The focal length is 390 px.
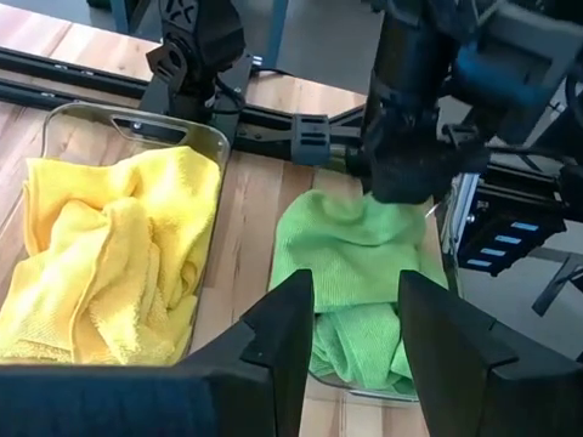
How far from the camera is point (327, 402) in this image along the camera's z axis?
0.39 m

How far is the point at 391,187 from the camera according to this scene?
312mm

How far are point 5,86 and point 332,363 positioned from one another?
51.0cm

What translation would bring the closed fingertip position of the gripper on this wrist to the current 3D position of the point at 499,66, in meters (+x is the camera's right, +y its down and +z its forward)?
(0.118, -0.121, 0.140)

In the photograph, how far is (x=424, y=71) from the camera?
283 mm

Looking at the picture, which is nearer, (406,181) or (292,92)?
(406,181)

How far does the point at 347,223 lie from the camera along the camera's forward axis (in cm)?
38.8

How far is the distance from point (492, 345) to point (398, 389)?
1.068 feet

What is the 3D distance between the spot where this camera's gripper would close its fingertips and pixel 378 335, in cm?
25.2

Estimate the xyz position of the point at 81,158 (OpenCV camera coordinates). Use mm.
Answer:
(-250, -72, 494)

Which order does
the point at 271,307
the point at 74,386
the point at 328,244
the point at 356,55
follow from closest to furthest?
the point at 74,386, the point at 271,307, the point at 328,244, the point at 356,55

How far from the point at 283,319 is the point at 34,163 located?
356mm

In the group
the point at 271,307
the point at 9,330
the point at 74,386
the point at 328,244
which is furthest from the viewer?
the point at 328,244

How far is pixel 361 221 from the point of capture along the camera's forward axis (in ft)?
1.28

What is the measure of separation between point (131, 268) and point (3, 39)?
0.45 m

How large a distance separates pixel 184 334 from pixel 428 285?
12.59 inches

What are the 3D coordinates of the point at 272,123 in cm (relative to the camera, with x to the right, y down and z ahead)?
(-2.6, -13.6, 56.7)

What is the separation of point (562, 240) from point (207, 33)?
202.6 cm

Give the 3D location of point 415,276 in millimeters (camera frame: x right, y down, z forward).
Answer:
(32, 15, 97)

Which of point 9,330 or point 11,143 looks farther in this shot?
point 11,143

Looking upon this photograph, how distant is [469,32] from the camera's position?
243mm

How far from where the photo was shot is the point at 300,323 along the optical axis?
3.12 inches

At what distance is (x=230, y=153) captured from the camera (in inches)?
20.99

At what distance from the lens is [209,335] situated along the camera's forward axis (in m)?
0.41

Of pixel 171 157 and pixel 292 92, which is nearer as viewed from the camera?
pixel 171 157

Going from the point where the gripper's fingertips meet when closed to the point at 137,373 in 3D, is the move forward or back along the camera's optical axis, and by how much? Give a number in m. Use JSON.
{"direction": "back", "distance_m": 0.072}

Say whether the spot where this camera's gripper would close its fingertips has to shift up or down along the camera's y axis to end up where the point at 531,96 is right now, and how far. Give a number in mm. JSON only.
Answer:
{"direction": "up", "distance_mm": 100}
